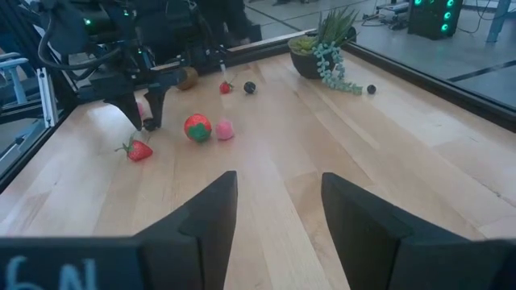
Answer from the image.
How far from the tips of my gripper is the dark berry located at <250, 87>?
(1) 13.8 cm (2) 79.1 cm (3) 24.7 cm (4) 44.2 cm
4
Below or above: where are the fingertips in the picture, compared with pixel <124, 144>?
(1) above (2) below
2
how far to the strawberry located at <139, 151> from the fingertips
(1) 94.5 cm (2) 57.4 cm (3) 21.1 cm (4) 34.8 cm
4
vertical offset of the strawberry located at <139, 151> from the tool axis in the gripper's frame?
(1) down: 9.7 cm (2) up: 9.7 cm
1
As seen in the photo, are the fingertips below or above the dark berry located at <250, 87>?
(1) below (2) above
1
